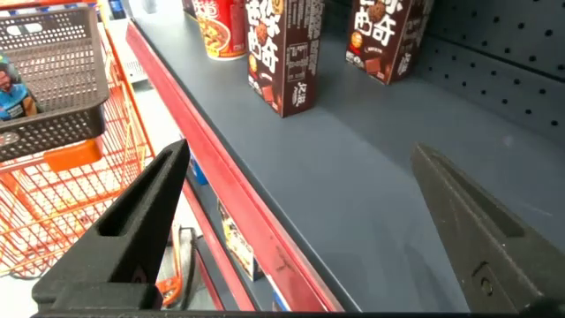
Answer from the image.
What's the distance to pixel 151,181 from the camera position?
A: 9.5 centimetres B: 18.9 centimetres C: 37.4 centimetres D: 74.3 centimetres
Answer: A
quick q: pixel 226,53 farther from cam than pixel 82,18?
A: No B: Yes
Answer: A
How far back from the lens is pixel 200,60?
A: 45.5 centimetres B: 79.1 centimetres C: 137.5 centimetres D: 238.8 centimetres
Answer: A
